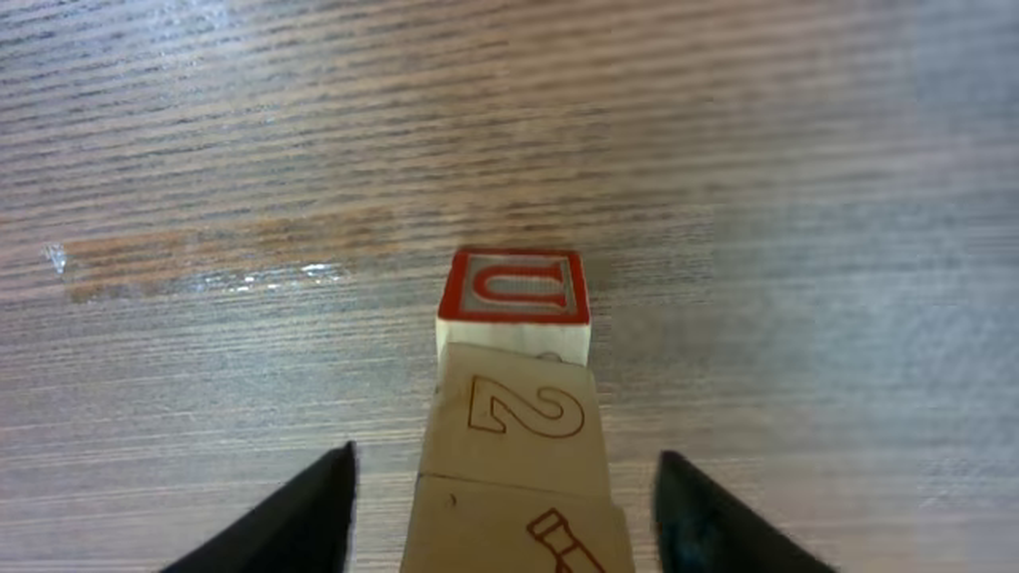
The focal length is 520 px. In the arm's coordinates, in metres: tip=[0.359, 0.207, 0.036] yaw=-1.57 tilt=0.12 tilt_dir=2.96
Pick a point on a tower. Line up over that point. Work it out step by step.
Tower: at (510, 409)
Where the gripper would land: (509, 326)
Offset right in the picture ~ 0.001 m
Offset up in the picture ~ 0.014 m (measured in the arm's xy plane; from this camera angle, the point appears below the landing spot)
Picture right, in the arm's axes = (cos(yaw), sin(yaw)) = (cos(-1.57), sin(-1.57)) = (0.001, -1.000)
Picture up, in the arm's axes = (-sin(yaw), cos(yaw)) = (1.000, 0.001)
Move = offset right * picture right + offset up * picture up = 0.001 * (0.001, -1.000) + 0.014 * (1.000, 0.001) = (0.014, -0.001) m
Goal = tip + move = (0.359, 0.207) + (0.014, -0.001) = (0.373, 0.206) m
Distance to move = sqrt(0.014**2 + (-0.001)**2) = 0.014 m
Lined up already (within 0.02 m)? 0.014 < 0.02, so yes
